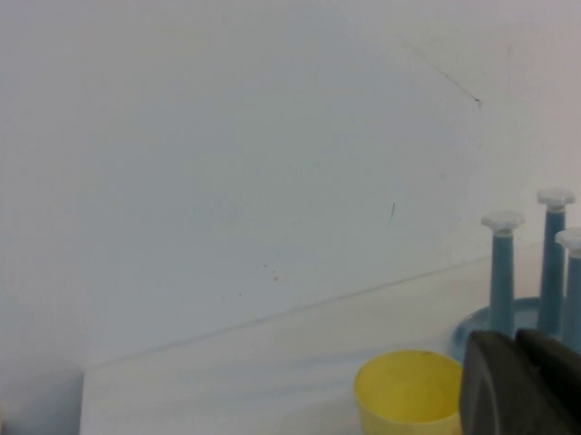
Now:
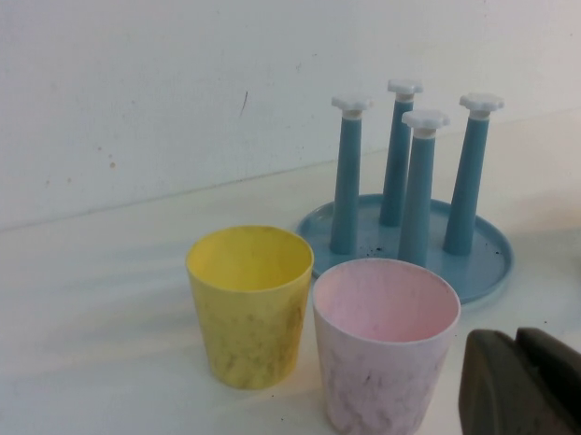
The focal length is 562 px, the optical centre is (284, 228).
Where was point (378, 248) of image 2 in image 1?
hidden
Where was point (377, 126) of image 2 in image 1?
[528, 222]
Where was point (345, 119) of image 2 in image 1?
[496, 237]
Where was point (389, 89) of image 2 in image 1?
[539, 200]
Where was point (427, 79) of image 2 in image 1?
[578, 172]
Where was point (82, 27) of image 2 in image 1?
[251, 168]
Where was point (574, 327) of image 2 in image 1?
out of view
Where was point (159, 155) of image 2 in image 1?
[315, 267]
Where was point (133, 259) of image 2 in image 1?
[297, 369]
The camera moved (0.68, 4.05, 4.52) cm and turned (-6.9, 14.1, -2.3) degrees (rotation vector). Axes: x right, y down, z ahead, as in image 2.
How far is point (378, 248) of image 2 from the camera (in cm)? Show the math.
Same point in image 1: hidden, so can't triangulate
Depth ≈ 51.8 cm
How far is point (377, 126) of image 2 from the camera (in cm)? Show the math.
Same point in image 1: (528, 222)
Lens distortion: small
With the camera's turn undone = (528, 222) rotated by (6.9, -14.1, 2.3) degrees = (379, 163)
Shift in y = 163 - 126 = 37 px
Pixels from centre = 163 - 228 = -65 px
Depth = (focal length · move down - pixels from centre · move ahead) / shift = (562 · 4.05 - (-65) · 4.52) / 37 = (2276.1 - (-293.8)) / 37 = 2569.9 / 37 = 69.5 cm
